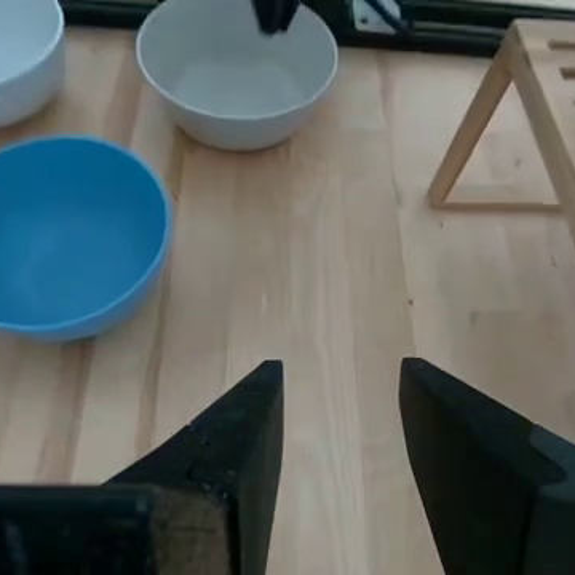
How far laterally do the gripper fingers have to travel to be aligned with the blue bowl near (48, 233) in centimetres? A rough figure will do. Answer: left by 19
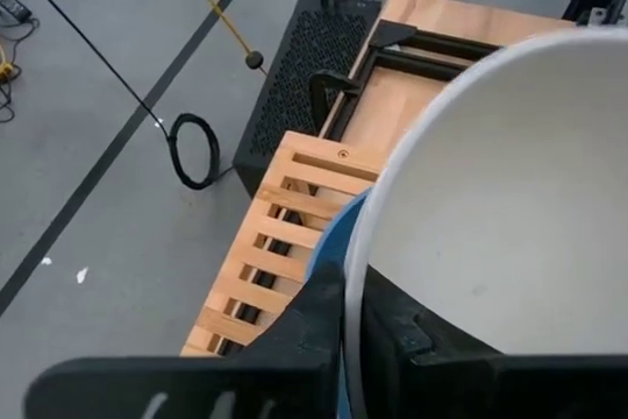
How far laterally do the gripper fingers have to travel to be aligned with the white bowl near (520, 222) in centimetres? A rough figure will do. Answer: right by 7
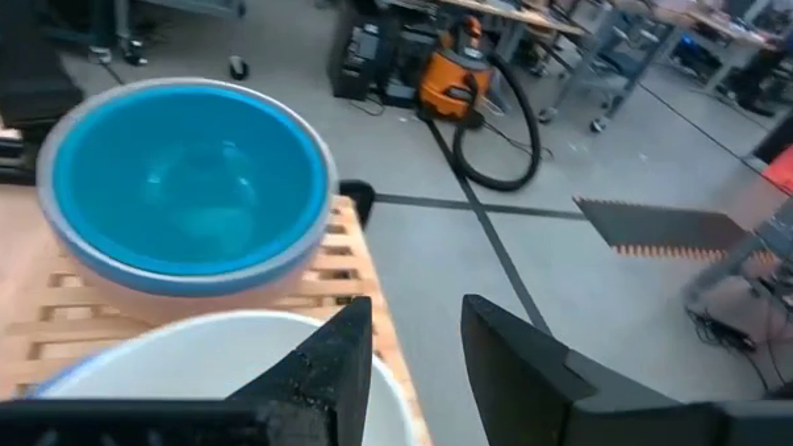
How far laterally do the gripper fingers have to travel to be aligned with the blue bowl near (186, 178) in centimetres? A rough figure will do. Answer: left by 14
